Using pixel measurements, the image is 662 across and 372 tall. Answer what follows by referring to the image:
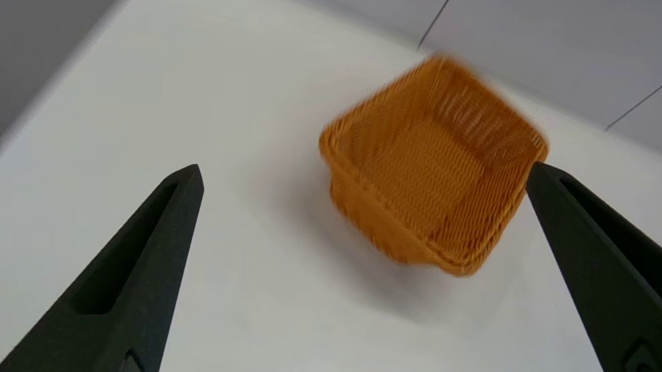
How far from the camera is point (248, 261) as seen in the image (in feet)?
1.31

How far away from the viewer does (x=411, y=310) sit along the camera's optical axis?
17.36 inches

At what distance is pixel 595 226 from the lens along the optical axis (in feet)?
0.30

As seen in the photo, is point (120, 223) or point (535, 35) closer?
point (120, 223)

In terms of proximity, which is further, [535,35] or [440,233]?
[535,35]

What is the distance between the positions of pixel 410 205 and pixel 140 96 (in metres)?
0.32

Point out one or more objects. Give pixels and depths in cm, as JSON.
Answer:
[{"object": "basket", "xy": [434, 162], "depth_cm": 55.7}]

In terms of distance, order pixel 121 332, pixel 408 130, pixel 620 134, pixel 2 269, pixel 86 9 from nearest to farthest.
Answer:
1. pixel 121 332
2. pixel 2 269
3. pixel 408 130
4. pixel 86 9
5. pixel 620 134

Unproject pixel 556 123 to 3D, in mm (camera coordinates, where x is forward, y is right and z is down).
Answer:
(730, 386, -107)

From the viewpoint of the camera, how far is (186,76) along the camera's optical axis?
48.1 cm

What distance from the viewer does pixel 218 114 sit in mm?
472

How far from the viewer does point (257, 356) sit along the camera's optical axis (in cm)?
36.1

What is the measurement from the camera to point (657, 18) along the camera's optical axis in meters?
0.62

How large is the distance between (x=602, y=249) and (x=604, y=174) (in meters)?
0.74

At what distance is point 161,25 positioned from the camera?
50.5 centimetres

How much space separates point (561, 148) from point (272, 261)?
1.758ft

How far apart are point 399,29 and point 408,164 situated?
0.27 meters

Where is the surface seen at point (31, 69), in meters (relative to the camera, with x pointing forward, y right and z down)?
(0.762, -0.522, -0.204)
